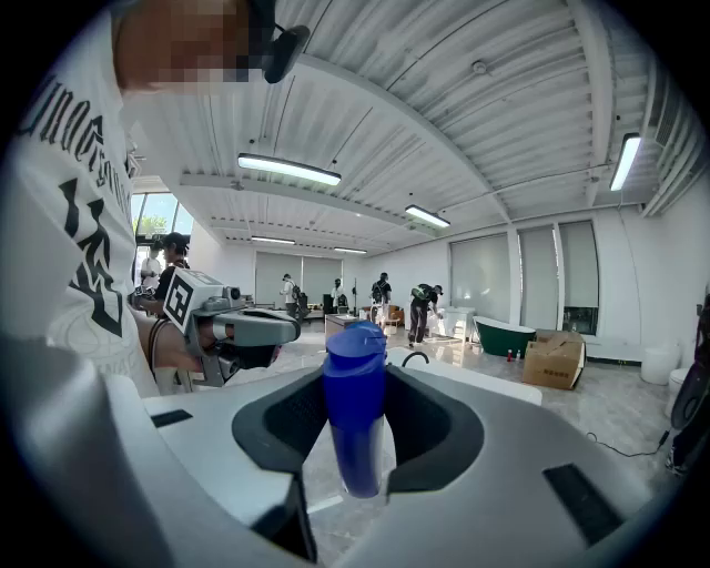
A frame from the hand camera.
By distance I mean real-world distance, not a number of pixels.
Going straight from pixel 393,212 to pixel 281,364 covers 3.65 metres.
Going straight from pixel 356,271 to pixel 429,328 covers 2.96 metres.
Going straight from pixel 433,328 to pixel 267,225 covers 5.11 metres.
From the viewpoint of this photo, pixel 429,328 is 4.17 metres away.
